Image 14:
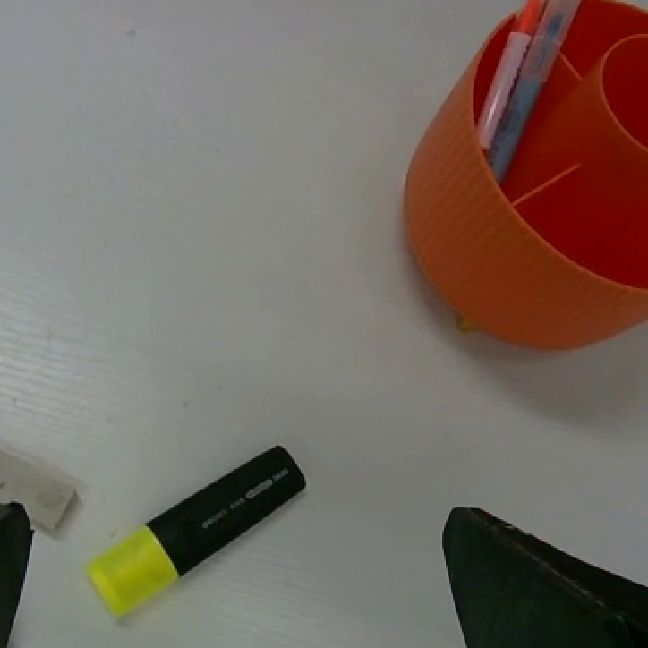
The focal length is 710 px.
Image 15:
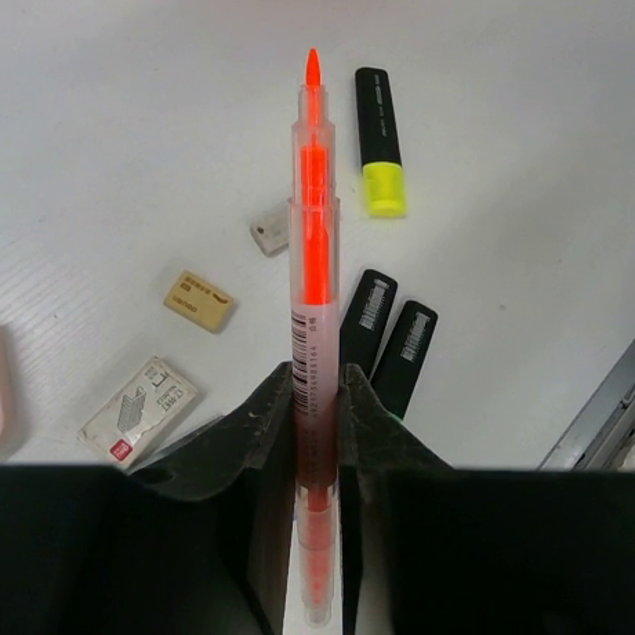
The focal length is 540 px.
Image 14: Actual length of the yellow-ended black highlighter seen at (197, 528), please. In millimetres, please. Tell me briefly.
Roughly 102 mm.
